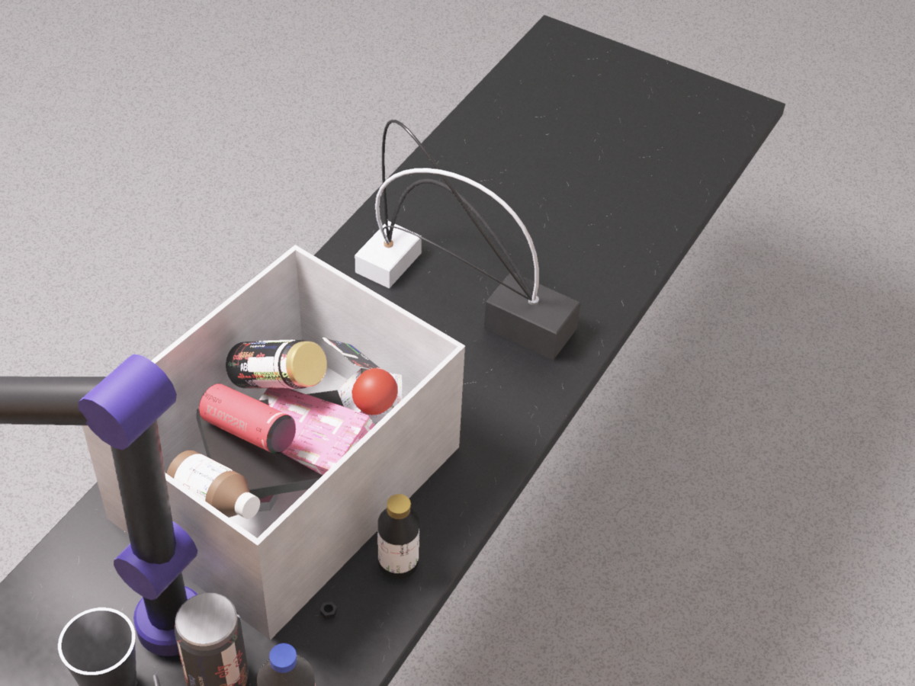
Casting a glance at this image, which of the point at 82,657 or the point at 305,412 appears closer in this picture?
the point at 82,657

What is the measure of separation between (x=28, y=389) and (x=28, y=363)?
1845mm

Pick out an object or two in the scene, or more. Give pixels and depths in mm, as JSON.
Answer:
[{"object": "cup", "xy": [100, 649], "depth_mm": 1714}, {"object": "bottle", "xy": [214, 484], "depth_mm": 1706}]

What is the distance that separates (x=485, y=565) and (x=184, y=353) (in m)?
1.22

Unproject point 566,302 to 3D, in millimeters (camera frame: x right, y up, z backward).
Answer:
(167, 61, -2103)

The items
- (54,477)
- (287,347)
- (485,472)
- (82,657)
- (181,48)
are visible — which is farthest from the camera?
(181,48)

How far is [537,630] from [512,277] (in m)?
0.94

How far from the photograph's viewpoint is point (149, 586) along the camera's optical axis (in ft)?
5.34

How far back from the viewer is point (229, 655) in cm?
163.9

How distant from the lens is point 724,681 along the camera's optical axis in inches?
107.23

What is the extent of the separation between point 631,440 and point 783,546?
0.41 metres

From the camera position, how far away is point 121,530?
73.93 inches

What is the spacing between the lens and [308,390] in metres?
2.05

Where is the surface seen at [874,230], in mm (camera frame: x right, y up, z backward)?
(1087, 293, -3606)

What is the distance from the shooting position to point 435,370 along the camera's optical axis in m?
1.80

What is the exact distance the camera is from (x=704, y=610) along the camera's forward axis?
2830 mm

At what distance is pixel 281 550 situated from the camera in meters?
1.67

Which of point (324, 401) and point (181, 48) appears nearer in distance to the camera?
point (324, 401)
